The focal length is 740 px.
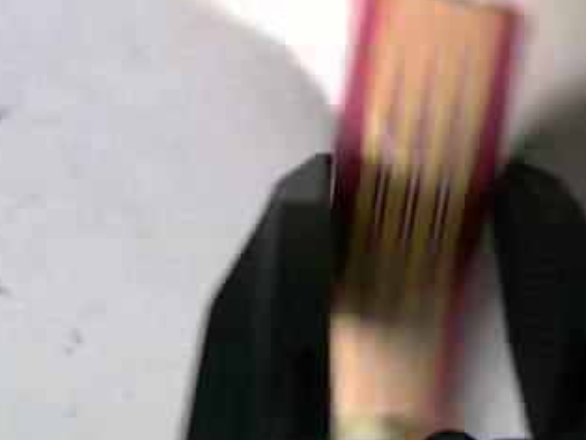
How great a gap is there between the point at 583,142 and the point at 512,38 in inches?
0.89

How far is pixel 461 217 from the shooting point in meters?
0.121

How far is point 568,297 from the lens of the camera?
0.088 meters

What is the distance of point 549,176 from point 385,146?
0.091ft

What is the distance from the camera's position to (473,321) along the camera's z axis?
13.1cm

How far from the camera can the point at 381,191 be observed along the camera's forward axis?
12.2cm

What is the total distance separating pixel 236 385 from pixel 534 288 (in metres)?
0.044

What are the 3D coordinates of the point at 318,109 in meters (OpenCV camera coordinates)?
(0.005, -0.020, 0.129)

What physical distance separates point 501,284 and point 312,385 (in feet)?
0.156

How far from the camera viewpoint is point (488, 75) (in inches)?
4.72

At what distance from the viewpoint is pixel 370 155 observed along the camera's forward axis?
0.399 feet

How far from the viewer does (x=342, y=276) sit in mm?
127

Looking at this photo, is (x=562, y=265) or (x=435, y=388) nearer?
(x=562, y=265)

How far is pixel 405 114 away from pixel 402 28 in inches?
0.57

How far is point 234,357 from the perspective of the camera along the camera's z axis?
0.084 metres

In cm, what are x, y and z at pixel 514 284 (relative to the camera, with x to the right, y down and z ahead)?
(3.3, 1.0, 10.9)

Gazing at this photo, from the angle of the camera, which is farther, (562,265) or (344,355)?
(344,355)

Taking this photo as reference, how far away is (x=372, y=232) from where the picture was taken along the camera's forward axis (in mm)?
124

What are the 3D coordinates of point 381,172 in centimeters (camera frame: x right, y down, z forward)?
(1.5, -0.8, 12.1)

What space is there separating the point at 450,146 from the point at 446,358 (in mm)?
37
